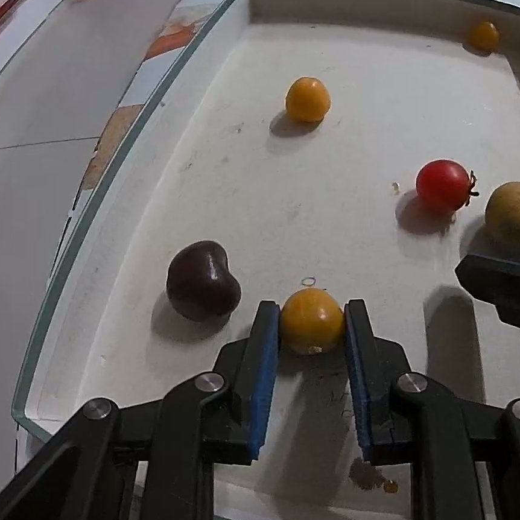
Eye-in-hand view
**If the red tomato at pixel 445,186 is handed over to where the round orange-yellow fruit at pixel 310,320 sits, which way does it travel in the image, left or right? Format: JSON**
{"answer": "left"}

**If the frame were rotated by one half-turn, where would the round orange-yellow fruit at pixel 310,320 sit relative to the red tomato at pixel 445,186, right or left? Format: JSON**
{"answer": "right"}

